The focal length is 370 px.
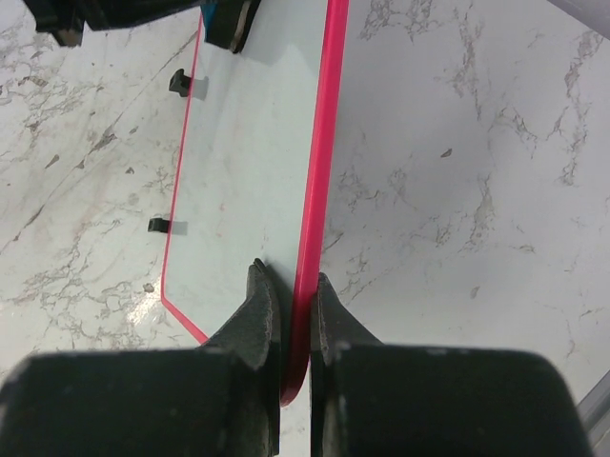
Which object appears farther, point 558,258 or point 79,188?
point 79,188

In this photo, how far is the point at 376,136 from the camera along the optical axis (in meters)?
0.361

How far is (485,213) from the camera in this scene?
0.338 meters

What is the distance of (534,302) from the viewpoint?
0.323 meters

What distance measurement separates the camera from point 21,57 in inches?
17.16

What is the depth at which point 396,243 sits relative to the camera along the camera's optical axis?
346mm

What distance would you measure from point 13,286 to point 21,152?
151 mm

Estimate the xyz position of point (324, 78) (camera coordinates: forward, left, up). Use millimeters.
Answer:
(125, -7, 51)

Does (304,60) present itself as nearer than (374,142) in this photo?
Yes

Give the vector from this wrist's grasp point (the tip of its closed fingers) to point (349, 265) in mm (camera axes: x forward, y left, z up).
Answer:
(201, -45, -13)

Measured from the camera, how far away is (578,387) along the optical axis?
31.1cm

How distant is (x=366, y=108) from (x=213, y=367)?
0.363 m

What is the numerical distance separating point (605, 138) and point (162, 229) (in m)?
0.418

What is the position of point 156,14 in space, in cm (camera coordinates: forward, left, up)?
(19.7, 7.8, 11.5)

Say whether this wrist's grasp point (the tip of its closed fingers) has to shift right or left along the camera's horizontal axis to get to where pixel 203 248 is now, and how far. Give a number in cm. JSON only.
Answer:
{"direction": "left", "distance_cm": 6.4}

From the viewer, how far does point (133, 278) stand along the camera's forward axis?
1.252 ft

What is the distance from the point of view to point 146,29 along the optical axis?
41.5 cm

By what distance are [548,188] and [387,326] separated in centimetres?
19.1

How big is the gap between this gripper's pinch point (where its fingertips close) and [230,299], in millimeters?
54

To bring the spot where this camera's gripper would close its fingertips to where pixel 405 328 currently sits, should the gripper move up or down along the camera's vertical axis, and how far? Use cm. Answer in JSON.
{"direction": "down", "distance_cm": 6.9}

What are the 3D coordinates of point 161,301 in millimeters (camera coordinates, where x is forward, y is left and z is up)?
(373, 143, -72)

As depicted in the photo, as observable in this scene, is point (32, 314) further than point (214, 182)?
Yes

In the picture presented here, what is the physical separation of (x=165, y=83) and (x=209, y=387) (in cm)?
43.2

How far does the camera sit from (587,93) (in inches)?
13.28

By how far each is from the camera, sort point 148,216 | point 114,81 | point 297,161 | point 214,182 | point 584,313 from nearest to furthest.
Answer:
point 297,161, point 214,182, point 584,313, point 148,216, point 114,81

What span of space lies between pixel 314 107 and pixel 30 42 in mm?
482

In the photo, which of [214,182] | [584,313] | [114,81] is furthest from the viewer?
[114,81]
